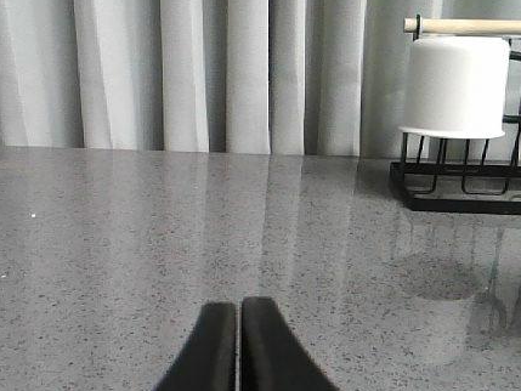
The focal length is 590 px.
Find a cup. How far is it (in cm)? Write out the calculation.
Location: (458, 73)
Edges: (472, 138), (477, 37)
Apparent size = sqrt((477 - 472)**2 + (138 - 37)**2) = 101 px
Actual size ~ 8.7 cm
Depth = focal length * actual size / apparent size = 590 * 8.7 / 101 = 50.8 cm
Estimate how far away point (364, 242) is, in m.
0.502
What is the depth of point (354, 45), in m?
0.735
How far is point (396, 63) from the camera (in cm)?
75.9
